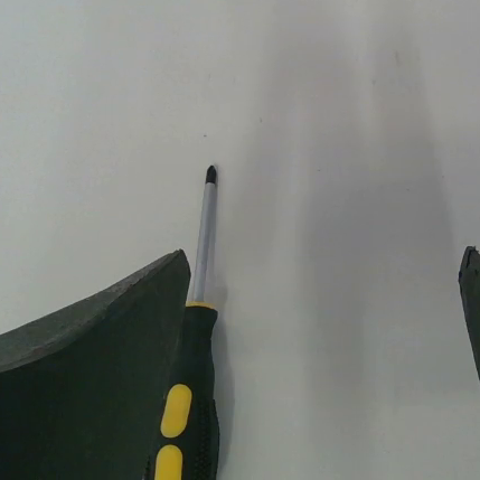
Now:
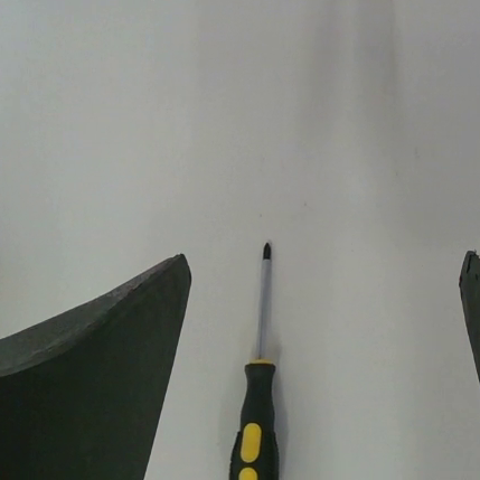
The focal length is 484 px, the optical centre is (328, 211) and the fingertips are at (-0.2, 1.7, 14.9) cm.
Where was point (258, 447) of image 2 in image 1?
[185, 418]
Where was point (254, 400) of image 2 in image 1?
[186, 353]
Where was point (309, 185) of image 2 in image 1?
[265, 100]
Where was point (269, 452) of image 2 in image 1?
[203, 425]
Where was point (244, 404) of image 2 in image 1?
[172, 361]
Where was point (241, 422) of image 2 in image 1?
[168, 382]
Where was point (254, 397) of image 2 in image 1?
[186, 350]
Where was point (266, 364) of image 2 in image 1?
[206, 308]
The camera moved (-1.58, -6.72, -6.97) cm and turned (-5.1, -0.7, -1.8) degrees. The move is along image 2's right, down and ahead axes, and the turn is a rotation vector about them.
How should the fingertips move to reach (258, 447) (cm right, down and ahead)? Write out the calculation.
In image 1: (185, 418)
Lens distortion: small
Without the rotation = (185, 418) rotated by (5.1, 0.7, 1.8) degrees = (190, 364)
Disparity in y = 364 - 447 = -83 px
Pixels from centre = 364 - 211 = 153 px
Depth = (focal length × move down - pixels from centre × move ahead) / disparity = (484 × (-6.72) - 153 × (-6.97)) / (-83) = (-3252.48 - (-1066.41)) / (-83) = -2186.07 / (-83) = 26.3 cm
Right of the camera = (x - centre x) × depth / focal length = (258 - 328) × 26.3 / 484 = -3.8 cm
Down from the camera = (y - centre y) × depth / focal length = (447 - 211) × 26.3 / 484 = 12.8 cm
Offset = (right, down, depth) - fingertips = (-3.8, 12.8, 26.3) - (-0.2, 1.7, 14.9) = (-3.6, 11.1, 11.4) cm
Between the fingers? no
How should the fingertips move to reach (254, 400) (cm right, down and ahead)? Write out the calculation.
In image 1: (186, 353)
Lens distortion: small
Without the rotation = (186, 353) rotated by (5.1, 0.7, 1.8) degrees = (192, 303)
Disparity in y = 303 - 400 = -97 px
Pixels from centre = 303 - 211 = 92 px
Depth = (focal length × move down - pixels from centre × move ahead) / disparity = (484 × (-6.72) - 92 × (-6.97)) / (-97) = (-3252.48 - (-641.24)) / (-97) = -2611.24 / (-97) = 26.9 cm
Right of the camera = (x - centre x) × depth / focal length = (254 - 328) × 26.9 / 484 = -4.1 cm
Down from the camera = (y - centre y) × depth / focal length = (400 - 211) × 26.9 / 484 = 10.5 cm
Offset = (right, down, depth) - fingertips = (-4.1, 10.5, 26.9) - (-0.2, 1.7, 14.9) = (-3.9, 8.8, 12.0) cm
Between the fingers? no
